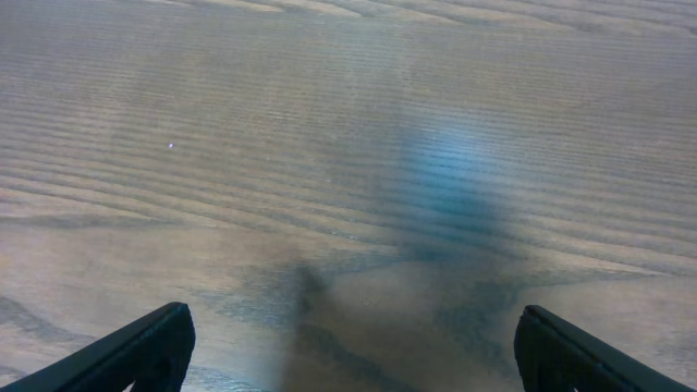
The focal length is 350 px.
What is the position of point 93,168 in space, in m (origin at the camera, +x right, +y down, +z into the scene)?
(-0.158, -0.017, 0.215)

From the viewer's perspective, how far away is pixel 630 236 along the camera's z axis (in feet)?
0.61

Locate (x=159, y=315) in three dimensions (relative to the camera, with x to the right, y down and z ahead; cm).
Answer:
(-4.5, 2.8, 8.2)

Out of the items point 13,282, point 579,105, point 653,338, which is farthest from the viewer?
point 579,105

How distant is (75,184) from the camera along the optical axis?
21.0 centimetres

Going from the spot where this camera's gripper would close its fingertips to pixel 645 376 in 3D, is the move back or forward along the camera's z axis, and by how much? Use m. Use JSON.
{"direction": "back", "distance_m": 0.036}

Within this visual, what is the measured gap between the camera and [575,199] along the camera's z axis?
0.20 meters

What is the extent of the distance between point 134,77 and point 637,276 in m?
0.33

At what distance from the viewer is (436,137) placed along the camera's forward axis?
8.56 inches

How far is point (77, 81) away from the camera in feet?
0.81

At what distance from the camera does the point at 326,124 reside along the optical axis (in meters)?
0.22

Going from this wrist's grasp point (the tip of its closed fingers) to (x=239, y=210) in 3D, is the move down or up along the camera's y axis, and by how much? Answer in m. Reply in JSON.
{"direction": "up", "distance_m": 0.026}

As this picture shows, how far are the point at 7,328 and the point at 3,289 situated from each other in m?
0.02

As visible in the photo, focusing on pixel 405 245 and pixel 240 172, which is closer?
pixel 405 245

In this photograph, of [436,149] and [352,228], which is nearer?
[352,228]

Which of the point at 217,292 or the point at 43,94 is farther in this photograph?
the point at 43,94

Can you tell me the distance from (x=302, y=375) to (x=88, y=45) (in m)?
0.28

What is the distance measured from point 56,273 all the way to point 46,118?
4.52 inches

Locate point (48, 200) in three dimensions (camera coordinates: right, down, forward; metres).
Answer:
(-0.178, 0.003, 0.205)

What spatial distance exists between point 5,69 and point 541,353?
36.6 cm

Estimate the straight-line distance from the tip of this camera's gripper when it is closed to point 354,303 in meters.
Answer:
0.08

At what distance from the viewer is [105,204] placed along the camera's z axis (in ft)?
0.67

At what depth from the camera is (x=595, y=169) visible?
0.20 meters

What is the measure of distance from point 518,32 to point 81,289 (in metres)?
0.32

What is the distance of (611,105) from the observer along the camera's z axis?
0.739ft

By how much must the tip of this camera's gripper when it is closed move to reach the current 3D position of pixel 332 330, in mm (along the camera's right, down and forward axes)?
(-8, 31, 74)

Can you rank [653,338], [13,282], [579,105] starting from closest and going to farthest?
1. [653,338]
2. [13,282]
3. [579,105]
